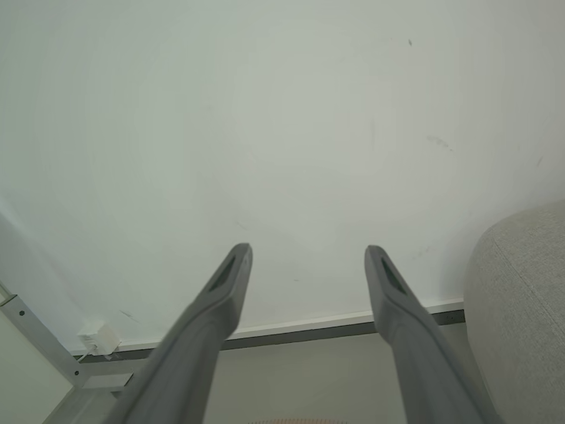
**Compared with the spot at pixel (195, 66), is the spot at pixel (536, 347) closer to the camera? Reply YES or NO.**
YES.

**Based on this photo, what's the distance between the spot at pixel (332, 163) and the spot at pixel (41, 134)? Answer in metres.**
0.640 m.

**The spot at pixel (396, 166) and the spot at pixel (41, 134): which one is nearer to the camera?**
The spot at pixel (396, 166).

**How far from the camera would you say the spot at pixel (332, 163) is? Answer in metres.**
0.547 m.

**Please report the distance between the lens and the spot at pixel (521, 235). Answer in metres.**
0.335 m.

**Distance from the spot at pixel (536, 347) to the spot at pixel (195, 66)? Answer in metres.**
0.631 m.

**How far is the spot at pixel (396, 166) to the spot at pixel (510, 351)? Answer in metres.**
0.344 m.

